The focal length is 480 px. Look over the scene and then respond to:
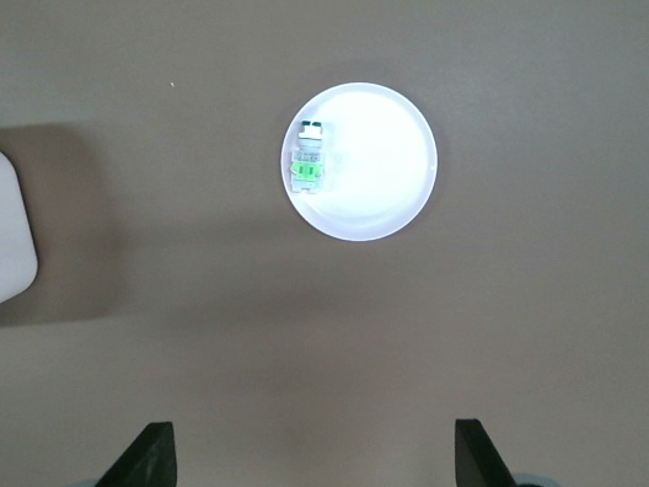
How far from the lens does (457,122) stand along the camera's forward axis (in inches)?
21.99

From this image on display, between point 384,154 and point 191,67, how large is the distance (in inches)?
9.92

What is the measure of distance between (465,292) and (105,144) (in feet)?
1.599

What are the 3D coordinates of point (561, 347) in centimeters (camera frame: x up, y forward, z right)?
(-13.5, 59.7, 30.7)

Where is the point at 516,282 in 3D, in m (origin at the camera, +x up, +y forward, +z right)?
(-0.049, 0.587, 0.243)

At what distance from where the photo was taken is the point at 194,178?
1.976 feet

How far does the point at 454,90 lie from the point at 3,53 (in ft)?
1.785

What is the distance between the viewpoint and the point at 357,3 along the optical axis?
0.546 metres

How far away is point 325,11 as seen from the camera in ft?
1.807

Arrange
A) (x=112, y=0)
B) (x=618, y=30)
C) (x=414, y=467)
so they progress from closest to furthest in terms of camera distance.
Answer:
(x=618, y=30)
(x=112, y=0)
(x=414, y=467)

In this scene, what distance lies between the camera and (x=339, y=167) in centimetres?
57.9

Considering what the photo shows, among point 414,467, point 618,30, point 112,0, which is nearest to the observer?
point 618,30

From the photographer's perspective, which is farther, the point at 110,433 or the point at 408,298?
the point at 110,433

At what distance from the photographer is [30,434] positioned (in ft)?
2.292

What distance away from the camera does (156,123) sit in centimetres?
59.4

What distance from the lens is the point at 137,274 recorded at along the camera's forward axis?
2.081 feet

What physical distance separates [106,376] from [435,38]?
2.016ft

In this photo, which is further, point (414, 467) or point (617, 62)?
point (414, 467)

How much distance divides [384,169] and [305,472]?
43.8cm

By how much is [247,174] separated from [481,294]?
1.082 ft

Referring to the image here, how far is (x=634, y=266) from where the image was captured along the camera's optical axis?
568mm

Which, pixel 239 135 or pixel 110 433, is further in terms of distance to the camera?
pixel 110 433

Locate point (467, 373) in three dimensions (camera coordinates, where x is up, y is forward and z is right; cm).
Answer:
(-17.2, 61.6, 19.0)
